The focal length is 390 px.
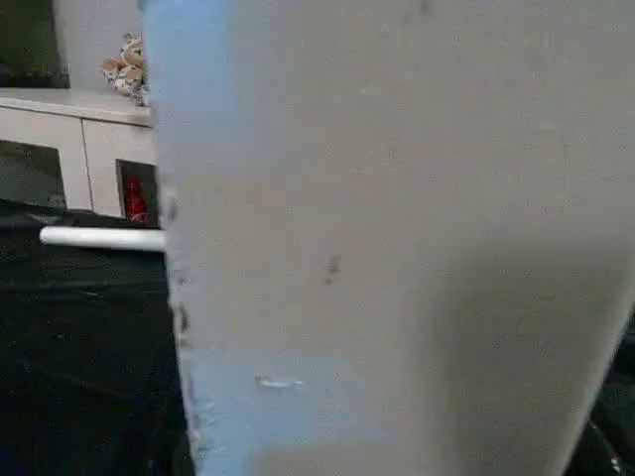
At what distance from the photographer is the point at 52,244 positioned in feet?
1.697

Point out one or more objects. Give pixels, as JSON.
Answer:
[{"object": "white cabinet", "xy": [59, 130]}, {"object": "plush toy", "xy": [123, 69]}]

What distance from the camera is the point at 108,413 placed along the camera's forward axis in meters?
0.285
